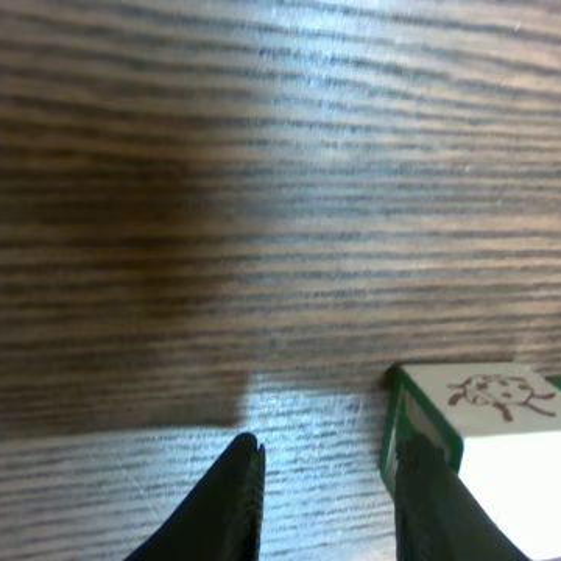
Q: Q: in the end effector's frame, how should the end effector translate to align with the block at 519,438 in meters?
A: 0.036m to the right / 0.008m up
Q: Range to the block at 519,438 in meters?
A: roughly 0.089m
